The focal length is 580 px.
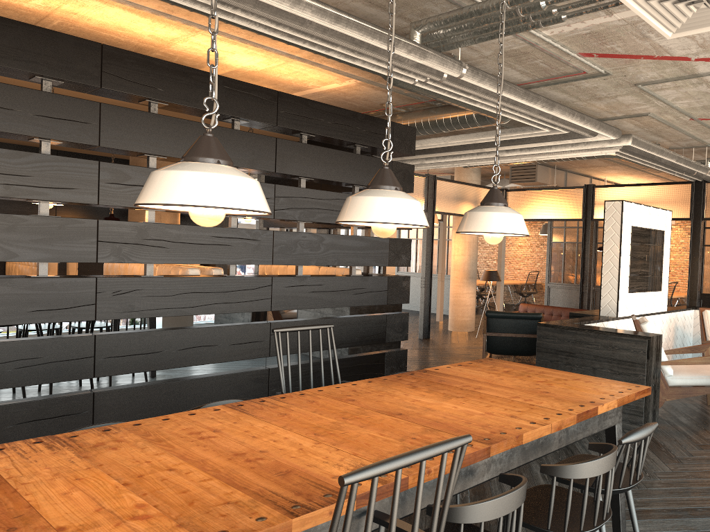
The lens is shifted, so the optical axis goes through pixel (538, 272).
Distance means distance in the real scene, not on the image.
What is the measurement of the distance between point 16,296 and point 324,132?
2497 millimetres

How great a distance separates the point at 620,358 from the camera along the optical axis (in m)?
4.99

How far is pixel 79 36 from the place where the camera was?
470cm

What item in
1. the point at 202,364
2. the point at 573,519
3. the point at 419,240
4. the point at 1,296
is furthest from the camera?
the point at 419,240

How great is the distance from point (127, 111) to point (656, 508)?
171 inches

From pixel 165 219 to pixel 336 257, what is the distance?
2632 mm

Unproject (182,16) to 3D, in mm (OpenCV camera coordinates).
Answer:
(-2590, -1861, 4196)

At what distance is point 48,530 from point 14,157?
10.6 feet

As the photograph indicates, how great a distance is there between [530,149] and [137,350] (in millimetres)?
4440

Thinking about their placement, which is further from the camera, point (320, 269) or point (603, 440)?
point (320, 269)

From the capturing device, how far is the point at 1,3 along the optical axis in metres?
4.10

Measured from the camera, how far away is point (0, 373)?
11.4 ft

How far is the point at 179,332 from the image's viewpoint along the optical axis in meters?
4.27

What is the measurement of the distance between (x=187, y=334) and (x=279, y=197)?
1292mm

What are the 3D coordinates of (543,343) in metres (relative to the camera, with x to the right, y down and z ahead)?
(0.06, 0.68, 5.47)

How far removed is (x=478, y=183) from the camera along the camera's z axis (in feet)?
35.4

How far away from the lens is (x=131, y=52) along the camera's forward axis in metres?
3.93

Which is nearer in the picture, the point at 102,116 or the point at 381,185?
the point at 381,185

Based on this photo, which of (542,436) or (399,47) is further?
(399,47)

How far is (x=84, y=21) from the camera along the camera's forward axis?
437cm

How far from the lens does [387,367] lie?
231 inches

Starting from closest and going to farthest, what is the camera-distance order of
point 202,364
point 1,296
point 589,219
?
point 1,296
point 202,364
point 589,219

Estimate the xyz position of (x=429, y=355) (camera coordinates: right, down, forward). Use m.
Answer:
(-1.53, 1.18, 8.17)
